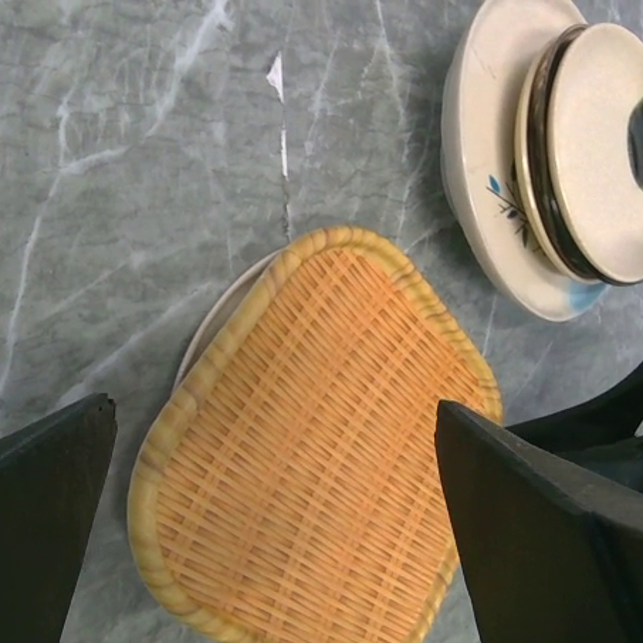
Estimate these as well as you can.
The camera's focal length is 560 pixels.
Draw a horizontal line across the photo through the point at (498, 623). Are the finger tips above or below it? In the photo, the finger tips are above the point at (498, 623).
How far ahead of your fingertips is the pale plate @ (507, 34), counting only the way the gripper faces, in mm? Estimated 259 mm.
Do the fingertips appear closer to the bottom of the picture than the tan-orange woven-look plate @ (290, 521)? No.
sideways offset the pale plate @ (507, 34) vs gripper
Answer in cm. It comes to 12.4 cm right.
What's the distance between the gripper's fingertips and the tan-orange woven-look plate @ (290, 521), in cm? Approximately 12.8 cm.
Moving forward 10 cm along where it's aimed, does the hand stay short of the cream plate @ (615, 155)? Yes
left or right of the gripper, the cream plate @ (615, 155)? Hmm, right.
